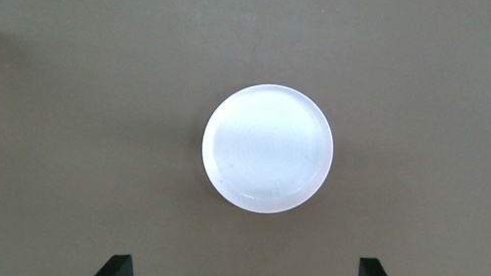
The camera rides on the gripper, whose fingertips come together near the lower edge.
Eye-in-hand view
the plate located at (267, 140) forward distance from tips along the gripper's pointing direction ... 0.395m
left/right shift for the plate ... right by 0.003m
